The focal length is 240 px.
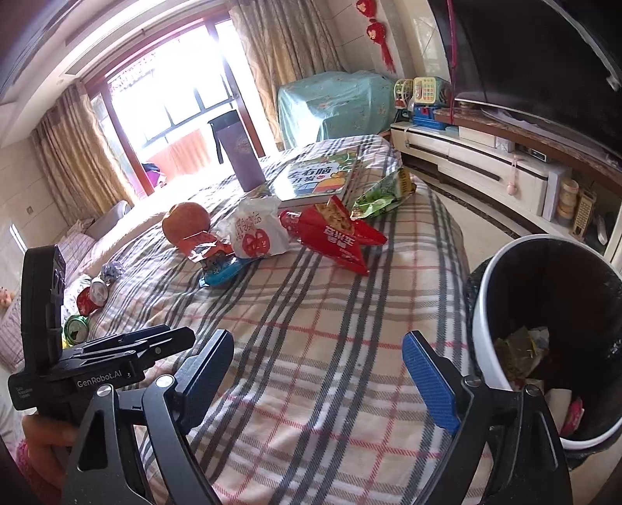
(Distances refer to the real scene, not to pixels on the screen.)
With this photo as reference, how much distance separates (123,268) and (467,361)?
0.628 metres

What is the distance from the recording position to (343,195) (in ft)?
1.085

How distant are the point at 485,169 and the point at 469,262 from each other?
1.626 feet

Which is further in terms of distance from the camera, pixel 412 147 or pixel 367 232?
pixel 412 147

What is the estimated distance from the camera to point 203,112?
2953mm

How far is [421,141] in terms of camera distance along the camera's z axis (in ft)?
4.053

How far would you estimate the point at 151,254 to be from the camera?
44.0 centimetres

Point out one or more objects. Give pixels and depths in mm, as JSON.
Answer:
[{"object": "crumpled white paper wrapper", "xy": [254, 231], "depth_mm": 271}, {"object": "white round bin", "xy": [482, 311], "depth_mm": 134}]

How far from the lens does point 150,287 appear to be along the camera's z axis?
0.334 meters

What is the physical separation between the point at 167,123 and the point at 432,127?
3.806 meters

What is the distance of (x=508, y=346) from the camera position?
0.592 feet

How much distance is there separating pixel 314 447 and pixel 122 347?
0.150 meters

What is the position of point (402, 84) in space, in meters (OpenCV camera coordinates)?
(0.589, -1.242, 1.205)

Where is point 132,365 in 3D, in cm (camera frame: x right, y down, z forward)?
(-11.2, 6.0, 10.5)

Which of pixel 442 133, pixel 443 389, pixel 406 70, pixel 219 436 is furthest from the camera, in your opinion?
pixel 406 70

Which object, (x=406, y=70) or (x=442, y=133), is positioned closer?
(x=442, y=133)

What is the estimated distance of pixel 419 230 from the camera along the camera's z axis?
0.246 metres

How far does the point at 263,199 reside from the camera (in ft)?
0.932
